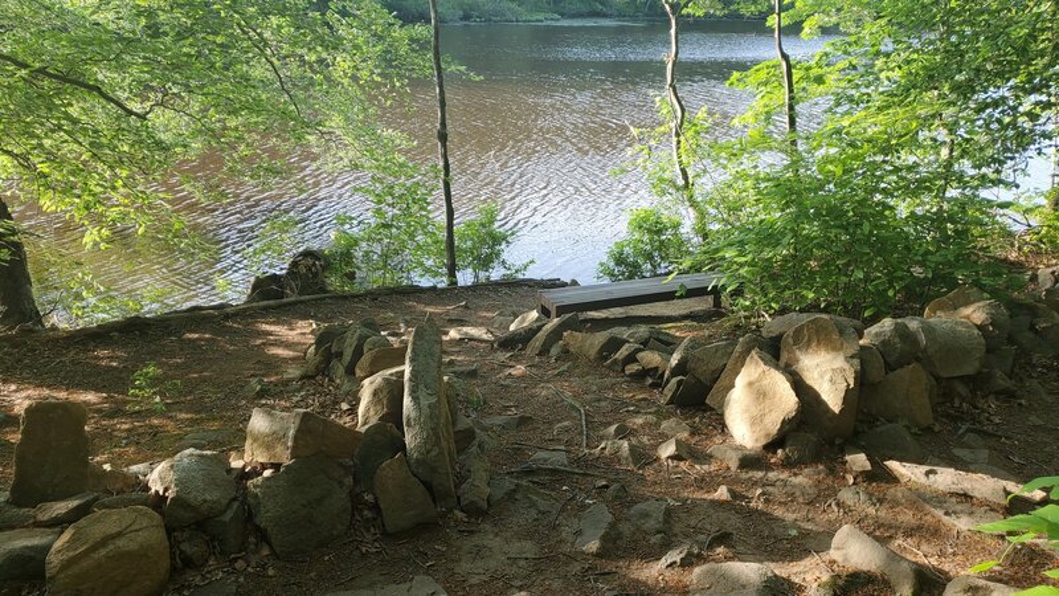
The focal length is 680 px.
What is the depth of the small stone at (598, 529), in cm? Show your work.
Endpoints: (596, 503), (596, 555)
Real size ≈ 29.1 cm
Size in the image = 555 − 503 = 52 px
Distance from the camera = focal length × real size ÷ size in the image = 680 × 29.1 ÷ 52 = 380.5 cm
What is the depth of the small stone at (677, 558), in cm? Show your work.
Endpoints: (658, 567), (701, 550)
Real size ≈ 24.0 cm
Size in the image = √((701 − 658)² + (567 − 550)²) = 46 px
Distance from the camera = focal length × real size ÷ size in the image = 680 × 24.0 ÷ 46 = 354.8 cm
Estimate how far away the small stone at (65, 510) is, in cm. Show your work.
Endpoints: (32, 515), (98, 499)
Real size ≈ 33.6 cm
Size in the image = √((98 − 32)² + (515 − 499)²) = 68 px
Distance from the camera = focal length × real size ÷ size in the image = 680 × 33.6 ÷ 68 = 336.0 cm
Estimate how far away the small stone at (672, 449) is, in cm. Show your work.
Endpoints: (656, 450), (691, 450)
Real size ≈ 24.1 cm
Size in the image = 691 − 656 = 35 px
Distance from the camera = focal length × real size ÷ size in the image = 680 × 24.1 ÷ 35 = 468.2 cm
